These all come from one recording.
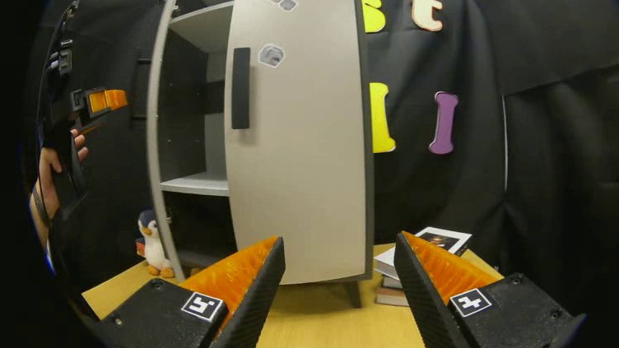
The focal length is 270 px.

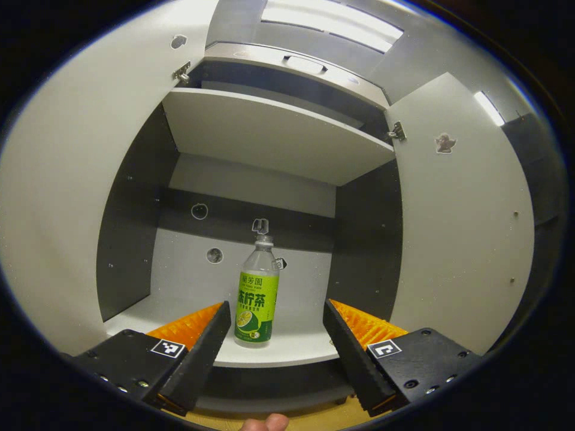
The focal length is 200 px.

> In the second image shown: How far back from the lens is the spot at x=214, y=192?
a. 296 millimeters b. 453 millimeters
b
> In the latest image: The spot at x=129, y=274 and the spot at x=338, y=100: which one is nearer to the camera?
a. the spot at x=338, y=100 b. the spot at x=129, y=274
b
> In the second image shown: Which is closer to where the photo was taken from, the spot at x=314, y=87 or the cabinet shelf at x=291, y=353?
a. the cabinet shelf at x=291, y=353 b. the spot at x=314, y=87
a
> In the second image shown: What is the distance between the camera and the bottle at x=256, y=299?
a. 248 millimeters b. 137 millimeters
a
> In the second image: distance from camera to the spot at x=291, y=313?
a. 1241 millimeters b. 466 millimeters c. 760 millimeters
b
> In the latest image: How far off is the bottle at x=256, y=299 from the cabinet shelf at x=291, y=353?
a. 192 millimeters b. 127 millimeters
b
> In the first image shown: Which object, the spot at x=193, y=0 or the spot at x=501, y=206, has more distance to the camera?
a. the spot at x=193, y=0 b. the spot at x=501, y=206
b
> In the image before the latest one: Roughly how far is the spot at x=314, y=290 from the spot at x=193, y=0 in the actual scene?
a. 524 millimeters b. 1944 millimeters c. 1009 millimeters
c
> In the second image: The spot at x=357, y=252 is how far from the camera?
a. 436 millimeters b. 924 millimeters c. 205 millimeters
a
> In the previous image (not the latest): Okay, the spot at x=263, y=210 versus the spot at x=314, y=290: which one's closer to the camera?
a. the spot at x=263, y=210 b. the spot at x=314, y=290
a
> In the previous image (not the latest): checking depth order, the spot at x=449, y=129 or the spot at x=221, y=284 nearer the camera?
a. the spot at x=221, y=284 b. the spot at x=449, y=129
a
